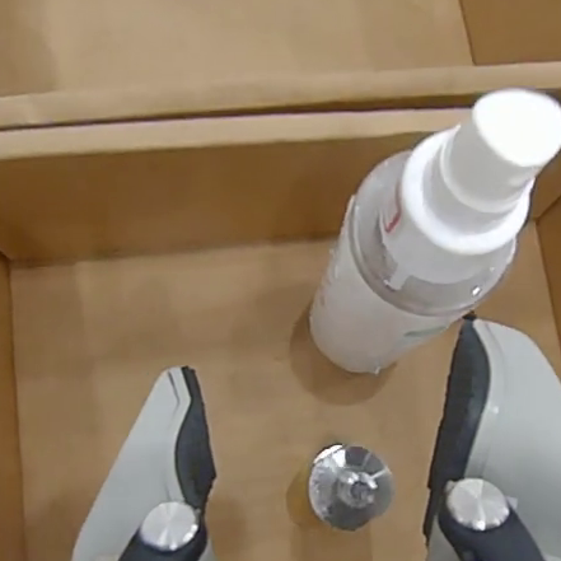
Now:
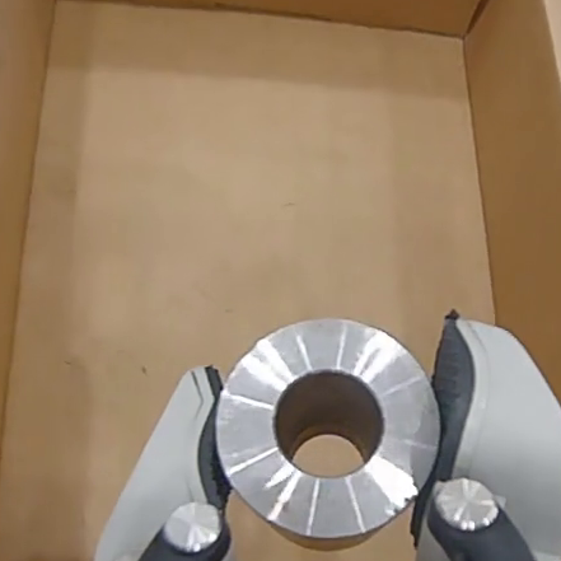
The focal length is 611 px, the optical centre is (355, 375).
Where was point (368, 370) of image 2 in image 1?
moved
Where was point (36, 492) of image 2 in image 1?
out of view
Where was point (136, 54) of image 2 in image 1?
out of view
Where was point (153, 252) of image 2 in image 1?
out of view
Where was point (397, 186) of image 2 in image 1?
out of view
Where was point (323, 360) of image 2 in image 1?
moved
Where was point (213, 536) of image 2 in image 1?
on the gripper
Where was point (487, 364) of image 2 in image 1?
moved
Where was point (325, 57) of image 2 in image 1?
out of view
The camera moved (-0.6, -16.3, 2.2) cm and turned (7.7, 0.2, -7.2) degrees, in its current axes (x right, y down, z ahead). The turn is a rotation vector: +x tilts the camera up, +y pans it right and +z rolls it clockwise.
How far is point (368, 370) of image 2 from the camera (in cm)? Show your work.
Match in image 1: it moved, so can't triangulate
Depth by eye ~ 11.5 cm
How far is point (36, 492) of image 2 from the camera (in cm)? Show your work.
Match in image 1: out of view, so can't triangulate
Depth by eye ~ 22.3 cm
